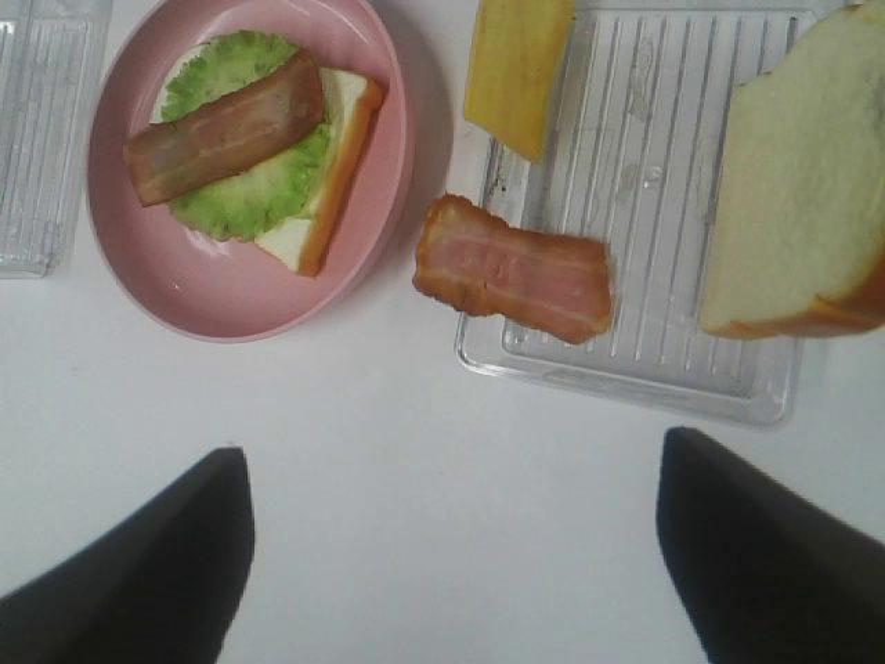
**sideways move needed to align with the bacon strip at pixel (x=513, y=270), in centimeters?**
Right by 3.5 cm.

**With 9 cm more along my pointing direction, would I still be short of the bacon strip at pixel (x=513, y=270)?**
Yes.

